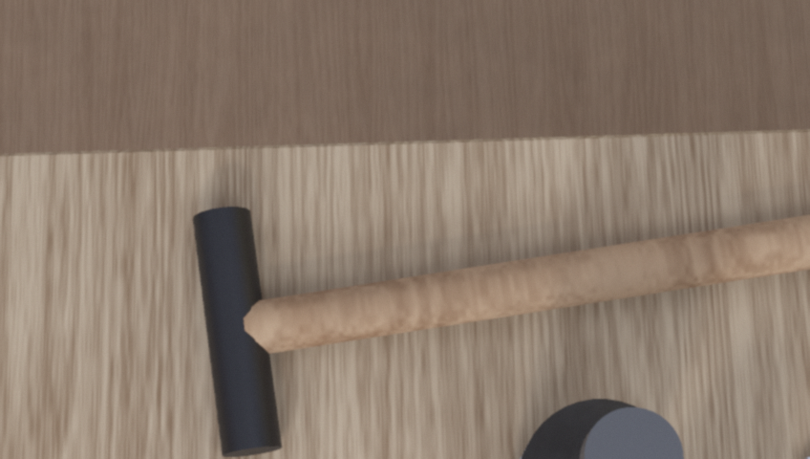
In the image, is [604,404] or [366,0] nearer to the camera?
[604,404]

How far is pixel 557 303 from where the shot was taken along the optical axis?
2.279ft

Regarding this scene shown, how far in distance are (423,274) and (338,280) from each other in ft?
0.14

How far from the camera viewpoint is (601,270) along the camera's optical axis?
2.267ft

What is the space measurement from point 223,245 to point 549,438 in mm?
212

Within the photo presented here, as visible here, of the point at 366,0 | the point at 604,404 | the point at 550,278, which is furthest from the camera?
the point at 366,0

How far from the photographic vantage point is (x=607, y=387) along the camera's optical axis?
70.4 centimetres

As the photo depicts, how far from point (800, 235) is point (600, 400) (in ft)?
0.58

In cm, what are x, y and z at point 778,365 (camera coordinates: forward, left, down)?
(70.5, -17.0, 6.2)

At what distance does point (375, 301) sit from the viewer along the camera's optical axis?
690mm

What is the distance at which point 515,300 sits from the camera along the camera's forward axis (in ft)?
2.27

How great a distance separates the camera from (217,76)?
5.421 feet

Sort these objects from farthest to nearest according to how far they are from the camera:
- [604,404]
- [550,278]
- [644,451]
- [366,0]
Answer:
1. [366,0]
2. [550,278]
3. [604,404]
4. [644,451]

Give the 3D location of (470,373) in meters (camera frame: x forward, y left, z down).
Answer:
(0.707, -0.030, 0.066)

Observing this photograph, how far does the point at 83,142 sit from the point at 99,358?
95.9 cm

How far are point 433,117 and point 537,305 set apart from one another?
37.60 inches

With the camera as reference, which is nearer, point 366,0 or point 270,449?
point 270,449

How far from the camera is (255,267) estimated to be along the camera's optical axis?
0.70 meters

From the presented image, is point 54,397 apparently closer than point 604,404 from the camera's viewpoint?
No

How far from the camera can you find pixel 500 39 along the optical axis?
1655mm

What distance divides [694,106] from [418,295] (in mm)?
1002

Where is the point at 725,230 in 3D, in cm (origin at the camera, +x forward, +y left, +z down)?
(69.9, -14.5, 0.1)

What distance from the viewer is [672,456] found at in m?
0.47
